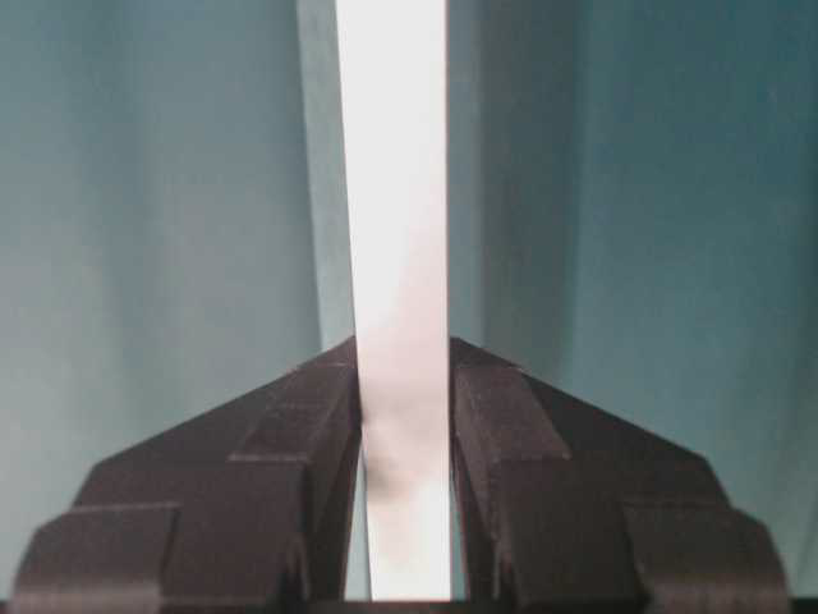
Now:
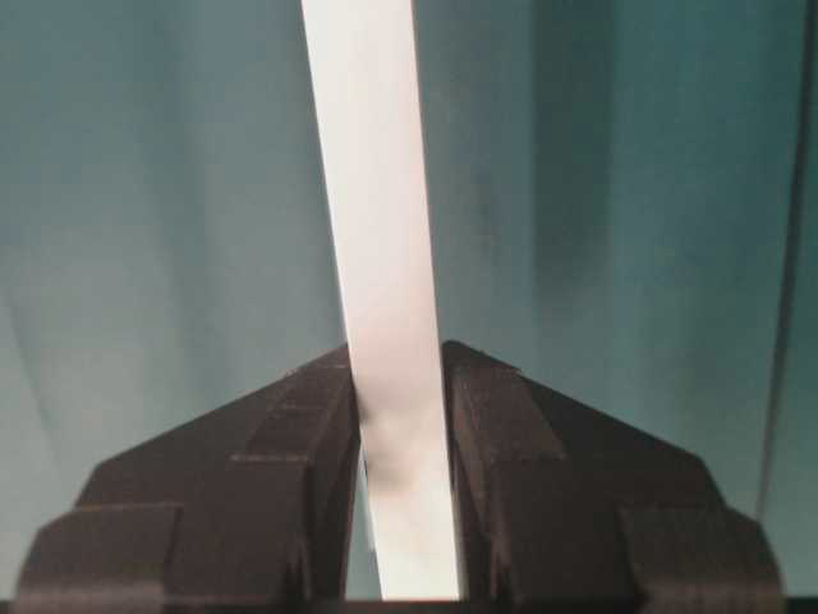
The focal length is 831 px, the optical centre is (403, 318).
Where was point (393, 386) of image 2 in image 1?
moved
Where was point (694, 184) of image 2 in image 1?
[780, 232]
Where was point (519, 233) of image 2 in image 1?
[556, 279]
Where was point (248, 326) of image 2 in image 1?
[210, 374]
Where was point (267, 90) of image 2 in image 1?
[248, 81]
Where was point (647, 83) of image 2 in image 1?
[735, 103]
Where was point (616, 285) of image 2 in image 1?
[670, 349]
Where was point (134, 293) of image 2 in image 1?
[67, 327]
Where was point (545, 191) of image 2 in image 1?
[592, 229]
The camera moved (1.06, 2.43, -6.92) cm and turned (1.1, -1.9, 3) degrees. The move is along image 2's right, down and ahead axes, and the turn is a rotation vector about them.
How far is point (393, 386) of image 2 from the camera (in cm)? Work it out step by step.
Same point in image 1: it moved, so can't triangulate
Depth by eye: about 13.3 cm
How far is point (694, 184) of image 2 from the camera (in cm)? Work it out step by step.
Same point in image 1: (780, 232)
Lens distortion: small
With the camera's turn undone = (780, 232) rotated by (-1.1, 1.9, -3) degrees = (808, 226)
Shift in x = 808 - 694 = 114 px
Pixels from centre = 808 - 403 = 405 px
Depth = (focal length * move right - pixels from centre * move ahead) / shift = (831 * 1.06 - 405 * (-6.92)) / 114 = (880.86 - (-2802.6)) / 114 = 3683.46 / 114 = 32.3 cm
